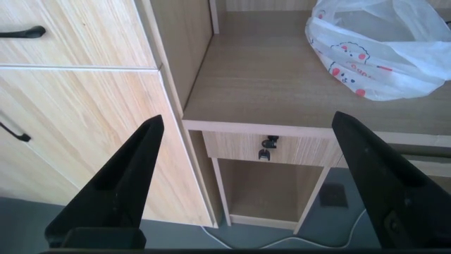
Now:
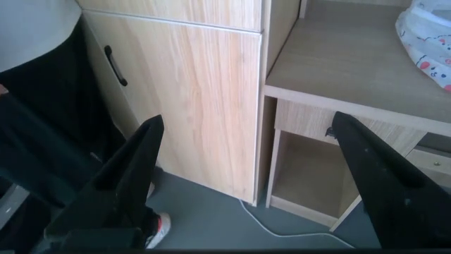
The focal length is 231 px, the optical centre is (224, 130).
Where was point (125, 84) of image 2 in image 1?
[27, 139]
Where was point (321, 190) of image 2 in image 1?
[277, 197]
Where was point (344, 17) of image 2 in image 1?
[259, 28]
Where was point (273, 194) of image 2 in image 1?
[231, 213]
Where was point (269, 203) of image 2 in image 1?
[230, 222]
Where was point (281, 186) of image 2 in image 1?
[237, 204]
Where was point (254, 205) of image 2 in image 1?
[216, 227]
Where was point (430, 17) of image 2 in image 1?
[329, 26]
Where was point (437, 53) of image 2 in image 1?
[343, 59]
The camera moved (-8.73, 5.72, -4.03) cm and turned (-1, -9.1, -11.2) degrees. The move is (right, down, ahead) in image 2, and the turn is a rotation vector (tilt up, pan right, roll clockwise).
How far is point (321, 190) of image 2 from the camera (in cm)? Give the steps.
In image 1: (277, 197)
Lens distortion: small
Corrected for the turn = (277, 197) rotated by (1, 9.1, 11.2) degrees = (302, 209)
Parallax in x = 302 - 321 = -19 px
Pixels from centre = 302 - 224 = 78 px
Depth = (focal length * move right - pixels from centre * move ahead) / parallax = (231 * (-8.73) - 78 * (-4.03)) / (-19) = (-2016.63 - (-314.34)) / (-19) = -1702.29 / (-19) = 89.6 cm
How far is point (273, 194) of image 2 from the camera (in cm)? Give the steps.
In image 1: (231, 213)
Lens distortion: small
Corrected for the turn = (231, 213) rotated by (1, 9.1, 11.2) degrees = (252, 213)
Parallax in x = 252 - 273 = -21 px
Pixels from centre = 252 - 224 = 28 px
Depth = (focal length * move right - pixels from centre * move ahead) / parallax = (231 * (-8.73) - 28 * (-4.03)) / (-21) = (-2016.63 - (-112.84)) / (-21) = -1903.79 / (-21) = 90.7 cm
